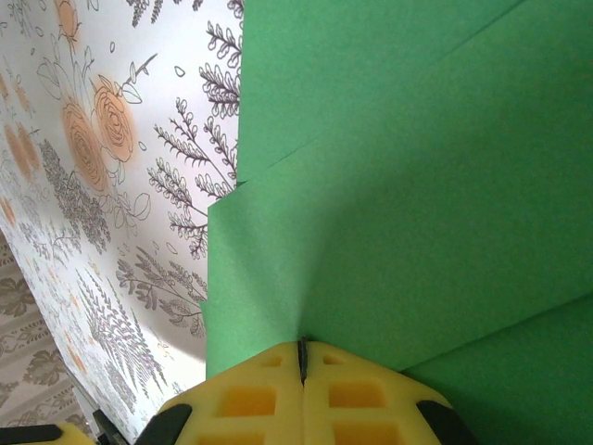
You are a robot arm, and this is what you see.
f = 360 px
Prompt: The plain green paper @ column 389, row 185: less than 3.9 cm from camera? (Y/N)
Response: N

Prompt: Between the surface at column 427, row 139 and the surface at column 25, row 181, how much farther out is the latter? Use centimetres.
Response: ~22 cm

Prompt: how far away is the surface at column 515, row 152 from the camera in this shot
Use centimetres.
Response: ~5 cm

